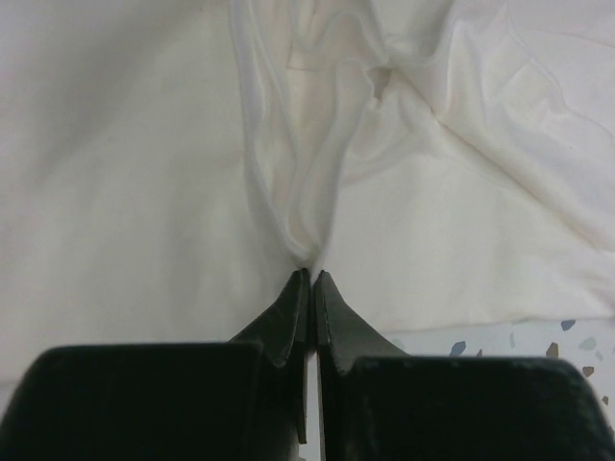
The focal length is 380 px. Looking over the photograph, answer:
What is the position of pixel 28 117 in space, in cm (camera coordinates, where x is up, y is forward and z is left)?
(4.4, 13.8, 10.6)

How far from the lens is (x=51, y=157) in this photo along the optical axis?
0.143 metres

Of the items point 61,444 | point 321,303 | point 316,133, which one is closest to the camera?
point 61,444

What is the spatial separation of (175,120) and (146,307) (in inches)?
3.16

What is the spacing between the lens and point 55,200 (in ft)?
0.478

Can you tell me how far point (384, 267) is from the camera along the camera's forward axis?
0.197m

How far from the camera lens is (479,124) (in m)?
0.188

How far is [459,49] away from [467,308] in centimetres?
13.7

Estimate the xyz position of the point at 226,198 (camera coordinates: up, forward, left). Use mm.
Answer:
(17, 165, 39)

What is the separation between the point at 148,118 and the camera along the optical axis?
0.498 ft

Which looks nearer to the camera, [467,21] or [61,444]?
[61,444]

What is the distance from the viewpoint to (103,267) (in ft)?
0.507

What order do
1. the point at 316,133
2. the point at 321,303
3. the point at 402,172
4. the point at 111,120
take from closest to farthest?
the point at 321,303 < the point at 111,120 < the point at 316,133 < the point at 402,172

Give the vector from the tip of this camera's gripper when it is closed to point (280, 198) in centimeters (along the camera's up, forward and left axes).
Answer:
(3.5, 1.9, 1.4)

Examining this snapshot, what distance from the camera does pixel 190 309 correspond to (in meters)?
0.168

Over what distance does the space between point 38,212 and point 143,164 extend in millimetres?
43

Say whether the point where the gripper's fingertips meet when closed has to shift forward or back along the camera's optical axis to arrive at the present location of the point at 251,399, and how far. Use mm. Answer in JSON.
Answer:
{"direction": "back", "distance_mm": 116}

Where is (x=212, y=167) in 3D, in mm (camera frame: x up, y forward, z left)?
(29, 162, 44)

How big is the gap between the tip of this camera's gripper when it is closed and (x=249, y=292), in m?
0.039

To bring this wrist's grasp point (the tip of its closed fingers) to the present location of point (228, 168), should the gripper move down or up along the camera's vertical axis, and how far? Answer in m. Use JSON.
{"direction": "up", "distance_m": 0.047}

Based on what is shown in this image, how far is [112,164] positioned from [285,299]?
9.4cm

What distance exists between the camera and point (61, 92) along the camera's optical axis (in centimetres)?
14.0

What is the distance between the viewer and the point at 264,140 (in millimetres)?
163

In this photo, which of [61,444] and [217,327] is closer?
[61,444]

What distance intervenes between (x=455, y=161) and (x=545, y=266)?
9.3 centimetres

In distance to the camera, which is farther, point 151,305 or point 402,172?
point 402,172

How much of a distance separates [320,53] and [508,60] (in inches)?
4.11
